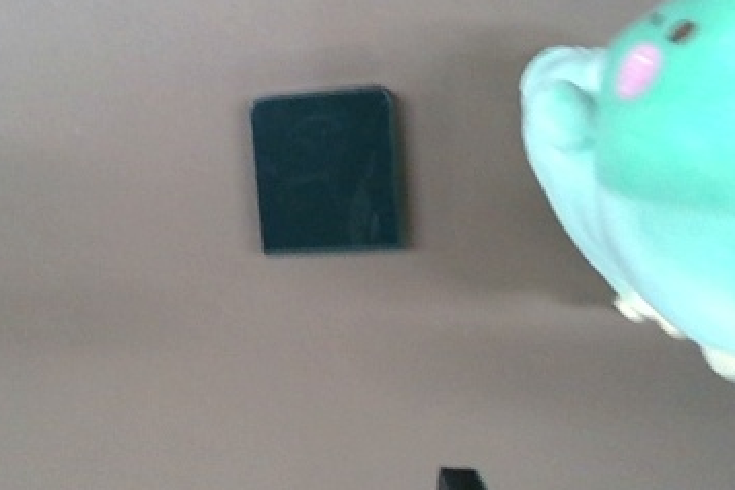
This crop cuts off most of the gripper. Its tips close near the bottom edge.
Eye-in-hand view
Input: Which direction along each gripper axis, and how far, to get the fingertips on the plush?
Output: Right by 140 millimetres; up by 59 millimetres; forward by 59 millimetres
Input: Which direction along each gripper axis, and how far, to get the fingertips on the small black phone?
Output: Right by 47 millimetres; up by 45 millimetres; forward by 245 millimetres
